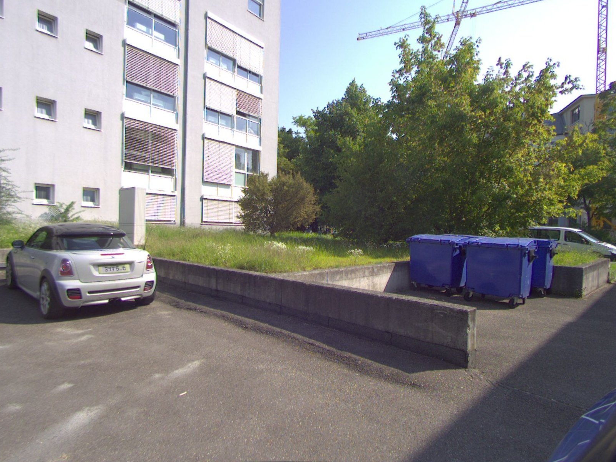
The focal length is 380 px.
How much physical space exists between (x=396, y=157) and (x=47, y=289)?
1094 centimetres

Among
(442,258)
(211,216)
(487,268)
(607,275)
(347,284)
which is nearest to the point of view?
(347,284)

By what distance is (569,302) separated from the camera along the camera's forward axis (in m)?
8.50

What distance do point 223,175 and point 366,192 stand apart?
9375mm

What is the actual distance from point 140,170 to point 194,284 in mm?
11810

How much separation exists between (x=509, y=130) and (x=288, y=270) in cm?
997

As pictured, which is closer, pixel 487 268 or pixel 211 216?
pixel 487 268

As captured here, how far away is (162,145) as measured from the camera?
19.2 metres

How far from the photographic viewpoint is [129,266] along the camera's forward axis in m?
6.12

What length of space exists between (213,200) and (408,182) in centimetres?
1084

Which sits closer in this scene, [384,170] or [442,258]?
[442,258]

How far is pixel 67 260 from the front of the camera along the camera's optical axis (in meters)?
5.53

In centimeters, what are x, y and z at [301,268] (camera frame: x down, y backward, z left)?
(66, -707, 13)

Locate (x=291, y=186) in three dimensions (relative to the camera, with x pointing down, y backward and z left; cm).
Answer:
(-199, -1754, 77)

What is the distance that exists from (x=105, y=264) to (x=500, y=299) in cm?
785

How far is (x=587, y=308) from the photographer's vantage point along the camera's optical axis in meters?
7.95

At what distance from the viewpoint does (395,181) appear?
45.6 ft

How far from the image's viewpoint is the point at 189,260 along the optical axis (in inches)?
310

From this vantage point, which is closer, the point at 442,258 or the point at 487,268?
the point at 487,268

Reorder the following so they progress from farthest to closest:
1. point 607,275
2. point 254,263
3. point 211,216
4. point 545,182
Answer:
point 211,216 > point 545,182 > point 607,275 > point 254,263

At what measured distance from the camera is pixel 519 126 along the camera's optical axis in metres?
12.6

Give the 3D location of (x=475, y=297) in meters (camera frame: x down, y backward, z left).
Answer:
(1.40, -8.66, -3.68)

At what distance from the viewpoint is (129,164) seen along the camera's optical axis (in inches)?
687
